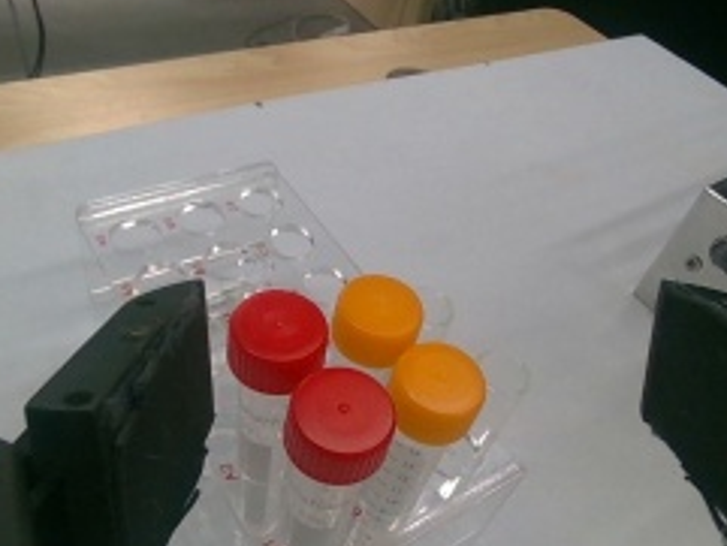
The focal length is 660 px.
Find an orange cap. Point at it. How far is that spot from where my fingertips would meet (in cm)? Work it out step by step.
Where the fingertips would meet: at (421, 350), depth ≈ 11.2 cm
Orange cap: at (438, 381), depth ≈ 14.0 cm
Ahead = object depth − fingertip depth = 14.0 − 11.2 = 2.8 cm
Right of the fingertips ≈ 0.6 cm
Down from the fingertips ≈ 0.8 cm
Total distance = √(ahead² + right² + down²) = √(2.8² + 0.6² + 0.8²) = 3.0 cm
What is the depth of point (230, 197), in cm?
24.5
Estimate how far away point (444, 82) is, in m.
0.48
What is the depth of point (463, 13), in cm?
183.5
